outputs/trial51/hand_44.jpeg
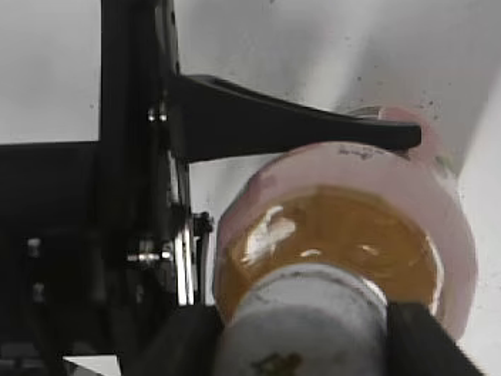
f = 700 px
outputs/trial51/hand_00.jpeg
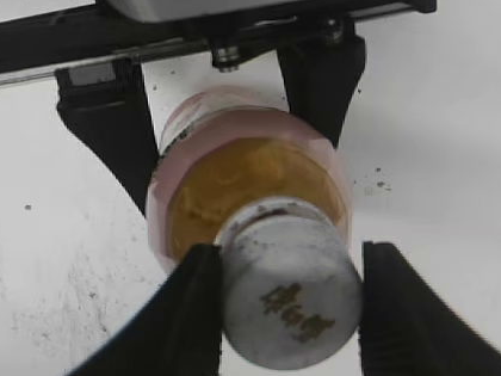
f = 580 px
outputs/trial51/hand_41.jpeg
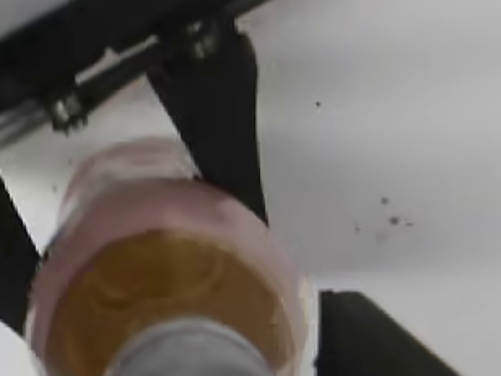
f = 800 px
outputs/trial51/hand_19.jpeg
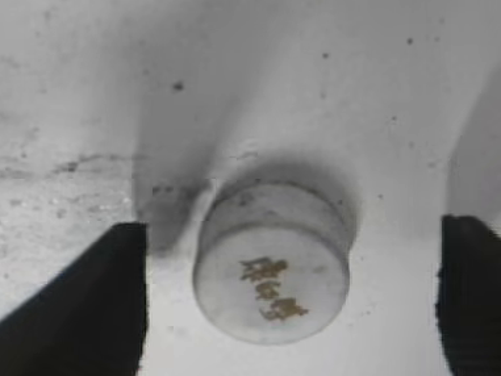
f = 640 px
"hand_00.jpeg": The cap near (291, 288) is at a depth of 10.5 centimetres.
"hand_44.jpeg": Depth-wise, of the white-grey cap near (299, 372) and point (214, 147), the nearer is the white-grey cap near (299, 372).
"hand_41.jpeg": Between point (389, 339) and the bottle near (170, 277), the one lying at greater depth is the bottle near (170, 277).
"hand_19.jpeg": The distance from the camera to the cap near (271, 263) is 11.4 centimetres.
